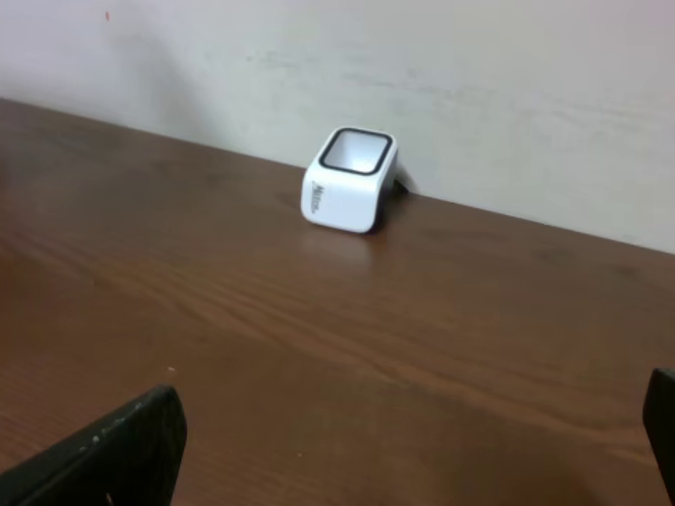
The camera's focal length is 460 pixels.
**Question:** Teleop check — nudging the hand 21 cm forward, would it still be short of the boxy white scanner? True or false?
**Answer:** true

